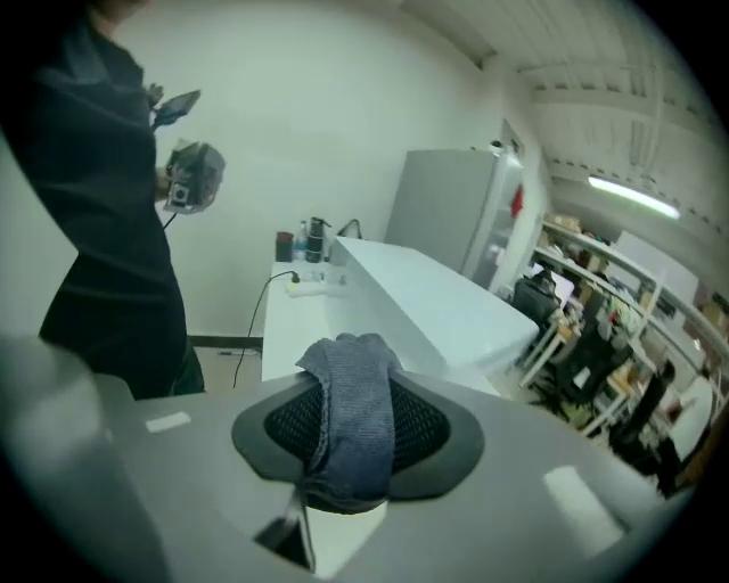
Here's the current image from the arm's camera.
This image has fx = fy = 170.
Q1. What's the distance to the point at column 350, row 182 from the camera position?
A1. 87.9 centimetres

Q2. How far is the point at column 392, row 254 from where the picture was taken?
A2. 43.1 centimetres

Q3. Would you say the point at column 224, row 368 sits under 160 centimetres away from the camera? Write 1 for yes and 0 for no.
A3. 1

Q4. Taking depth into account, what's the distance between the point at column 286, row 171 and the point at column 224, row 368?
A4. 131.6 centimetres

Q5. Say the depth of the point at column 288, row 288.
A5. 60.4 centimetres

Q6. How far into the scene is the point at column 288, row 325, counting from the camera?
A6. 47.5 centimetres

